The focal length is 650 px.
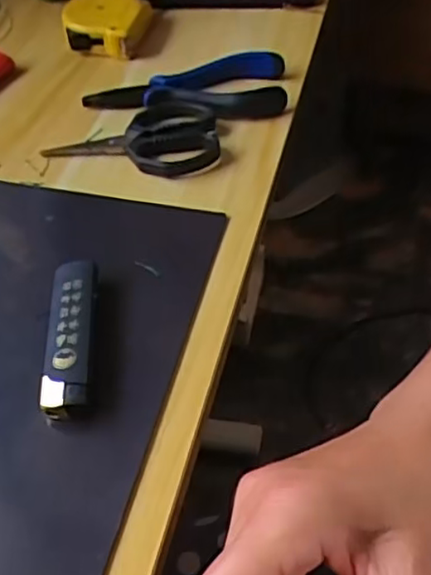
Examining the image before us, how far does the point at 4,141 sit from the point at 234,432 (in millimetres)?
831

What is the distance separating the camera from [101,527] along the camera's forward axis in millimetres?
231

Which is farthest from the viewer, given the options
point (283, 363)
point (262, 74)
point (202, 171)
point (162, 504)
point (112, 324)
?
point (283, 363)

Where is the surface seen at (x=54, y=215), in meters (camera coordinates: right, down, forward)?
(-0.085, -0.038, 0.347)

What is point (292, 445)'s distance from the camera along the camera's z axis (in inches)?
46.89

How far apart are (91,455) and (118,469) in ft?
0.04

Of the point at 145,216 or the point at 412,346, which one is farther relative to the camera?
the point at 412,346

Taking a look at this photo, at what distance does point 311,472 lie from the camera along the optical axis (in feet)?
0.76

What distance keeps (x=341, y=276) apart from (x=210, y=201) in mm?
1143

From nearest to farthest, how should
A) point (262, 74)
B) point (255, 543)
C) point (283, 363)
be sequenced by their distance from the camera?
point (255, 543) → point (262, 74) → point (283, 363)

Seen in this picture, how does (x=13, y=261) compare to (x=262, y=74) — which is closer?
(x=13, y=261)

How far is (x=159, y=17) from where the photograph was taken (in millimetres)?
495

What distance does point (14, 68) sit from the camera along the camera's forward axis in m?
0.44

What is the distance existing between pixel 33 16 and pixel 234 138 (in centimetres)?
20.3

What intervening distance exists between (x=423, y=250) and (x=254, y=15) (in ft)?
3.65

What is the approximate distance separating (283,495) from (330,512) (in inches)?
0.66

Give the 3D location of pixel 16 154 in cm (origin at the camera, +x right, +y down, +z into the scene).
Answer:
(-11.5, -7.7, 38.4)

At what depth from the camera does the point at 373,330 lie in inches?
51.57

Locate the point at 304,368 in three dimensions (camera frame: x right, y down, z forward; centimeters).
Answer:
(17.6, 16.0, 128.6)

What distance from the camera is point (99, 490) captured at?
239 mm

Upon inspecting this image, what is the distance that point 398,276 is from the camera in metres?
1.50

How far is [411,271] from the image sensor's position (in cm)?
151.8
